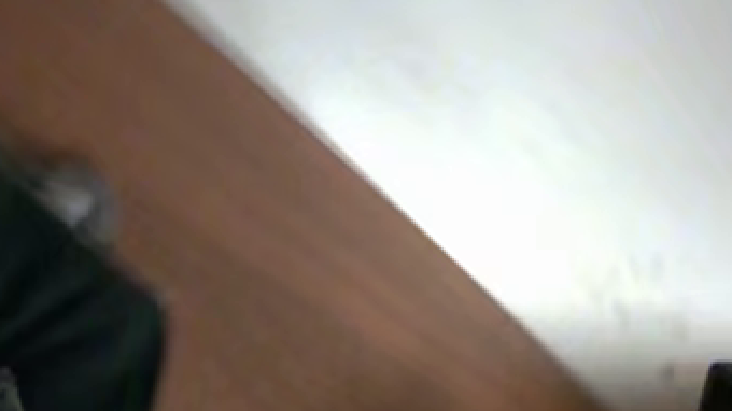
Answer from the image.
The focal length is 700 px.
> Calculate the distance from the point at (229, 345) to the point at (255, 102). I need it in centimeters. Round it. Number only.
19
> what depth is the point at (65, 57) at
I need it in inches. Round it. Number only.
16
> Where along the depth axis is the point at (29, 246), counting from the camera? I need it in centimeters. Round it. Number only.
28
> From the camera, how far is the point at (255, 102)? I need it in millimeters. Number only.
549
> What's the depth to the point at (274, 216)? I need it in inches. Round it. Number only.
21
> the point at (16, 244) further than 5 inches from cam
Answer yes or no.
yes
